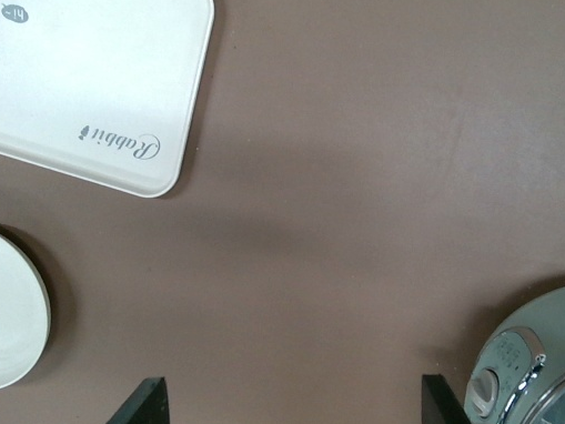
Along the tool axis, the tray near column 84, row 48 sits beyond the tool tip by 29.1 cm.
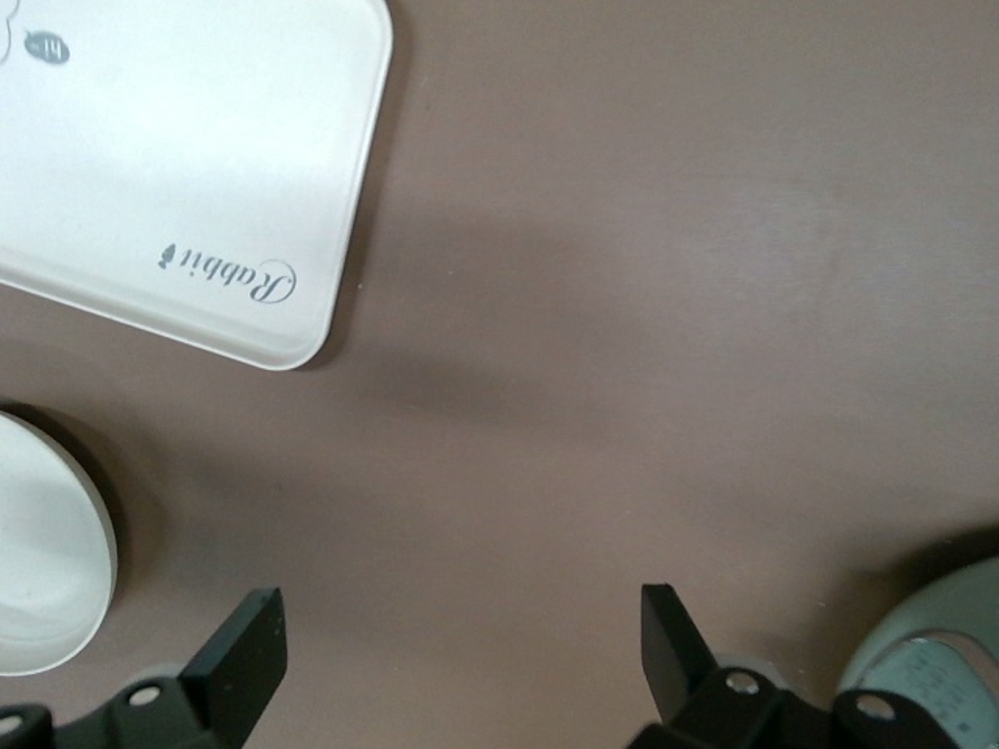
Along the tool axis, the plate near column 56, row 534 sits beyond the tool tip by 24.4 cm.
